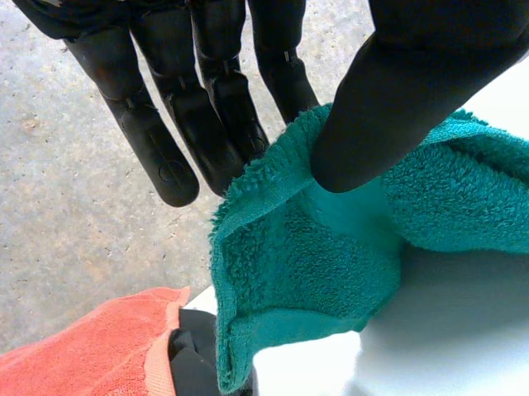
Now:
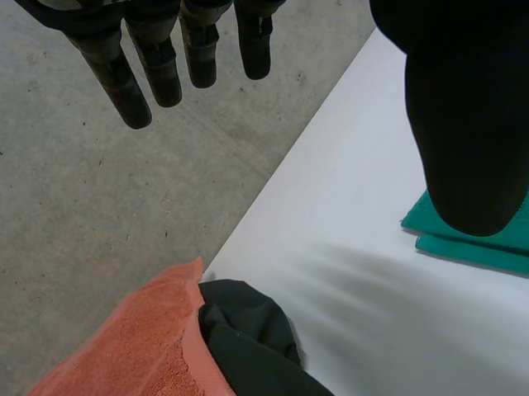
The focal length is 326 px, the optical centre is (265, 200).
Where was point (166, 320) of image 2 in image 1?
[138, 333]
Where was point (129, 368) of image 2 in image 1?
[87, 367]
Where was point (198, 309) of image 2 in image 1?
[171, 331]
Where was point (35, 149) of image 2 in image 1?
[76, 145]
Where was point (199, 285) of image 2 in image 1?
[180, 310]
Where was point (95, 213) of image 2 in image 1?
[106, 217]
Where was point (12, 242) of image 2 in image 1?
[24, 221]
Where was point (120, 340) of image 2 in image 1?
[88, 339]
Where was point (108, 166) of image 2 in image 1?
[134, 178]
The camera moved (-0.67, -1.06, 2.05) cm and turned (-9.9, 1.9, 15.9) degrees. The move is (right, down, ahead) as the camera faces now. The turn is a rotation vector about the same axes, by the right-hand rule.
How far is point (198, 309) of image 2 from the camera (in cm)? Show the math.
In image 1: (171, 331)
Lens distortion: small
Without the rotation = (171, 331) rotated by (9.9, -1.9, -15.9) degrees = (195, 291)
Shift in y = 291 − 309 = -18 px
Pixels from centre = 291 − 200 = 91 px
Depth = (focal length × move down − pixels from centre × move ahead) ÷ shift = (326 × (-1.06) − 91 × 2.05) ÷ (-18) = (-345.56 − 186.55) ÷ (-18) = -532.11 ÷ (-18) = 29.6 cm
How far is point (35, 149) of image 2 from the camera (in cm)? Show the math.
In image 1: (76, 145)
Lens distortion: small
Without the rotation = (76, 145) rotated by (9.9, -1.9, -15.9) degrees = (39, 143)
Shift in y = 143 − 149 = -6 px, too small to triangulate
Depth by eye ≈ 50.1 cm
